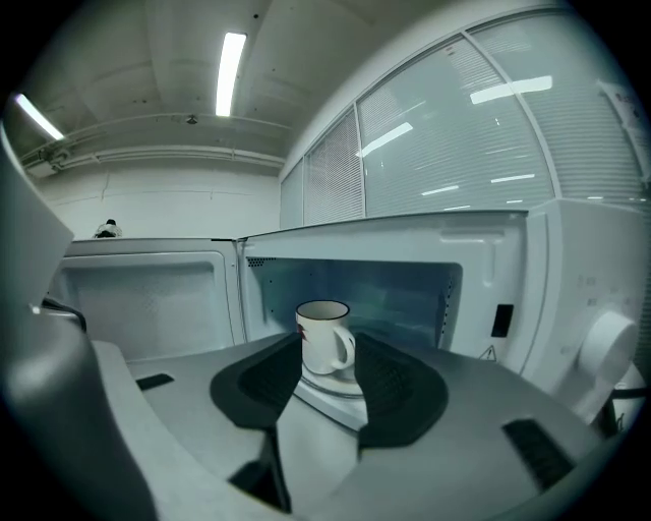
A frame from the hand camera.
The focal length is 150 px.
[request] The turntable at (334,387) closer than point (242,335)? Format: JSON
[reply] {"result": true}
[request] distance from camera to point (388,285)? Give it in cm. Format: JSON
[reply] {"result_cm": 36.1}
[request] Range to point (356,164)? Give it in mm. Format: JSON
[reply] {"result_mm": 1128}
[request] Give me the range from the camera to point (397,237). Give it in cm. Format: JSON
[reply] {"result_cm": 10.2}
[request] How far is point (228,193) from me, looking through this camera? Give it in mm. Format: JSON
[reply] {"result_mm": 2500}
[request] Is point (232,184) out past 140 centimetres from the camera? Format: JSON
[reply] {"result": true}
